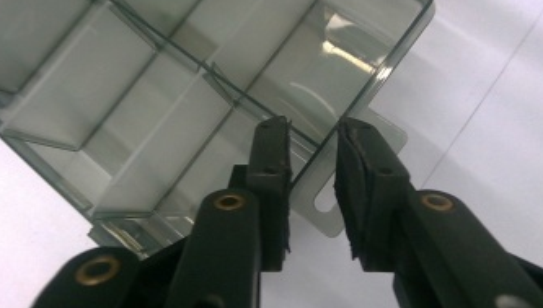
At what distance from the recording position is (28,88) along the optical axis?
17.8cm

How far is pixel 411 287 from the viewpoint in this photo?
0.221 feet

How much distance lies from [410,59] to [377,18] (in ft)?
0.08

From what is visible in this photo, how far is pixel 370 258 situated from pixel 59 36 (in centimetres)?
18.1

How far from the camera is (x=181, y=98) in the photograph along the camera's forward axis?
120 millimetres

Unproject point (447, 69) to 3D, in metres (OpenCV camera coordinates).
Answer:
(0.076, -0.036, 0.147)

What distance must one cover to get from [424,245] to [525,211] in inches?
4.06

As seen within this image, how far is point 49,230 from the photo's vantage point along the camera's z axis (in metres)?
0.17

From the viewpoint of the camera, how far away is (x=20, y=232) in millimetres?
169

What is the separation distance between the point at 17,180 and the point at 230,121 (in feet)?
0.35

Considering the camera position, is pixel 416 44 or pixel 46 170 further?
pixel 416 44

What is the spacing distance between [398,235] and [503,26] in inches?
4.98

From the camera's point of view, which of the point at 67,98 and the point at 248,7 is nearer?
the point at 67,98

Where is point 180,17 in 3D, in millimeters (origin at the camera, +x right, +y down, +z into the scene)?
(-43, -65, 166)

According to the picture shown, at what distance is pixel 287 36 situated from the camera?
15.9 centimetres

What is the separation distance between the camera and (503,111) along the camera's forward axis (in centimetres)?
14.1

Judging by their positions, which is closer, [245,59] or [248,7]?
[245,59]

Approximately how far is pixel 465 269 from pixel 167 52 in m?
0.15

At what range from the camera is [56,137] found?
0.497 ft

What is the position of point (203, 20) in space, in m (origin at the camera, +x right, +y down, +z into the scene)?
(-0.032, -0.064, 0.167)

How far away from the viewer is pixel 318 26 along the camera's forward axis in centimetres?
15.8
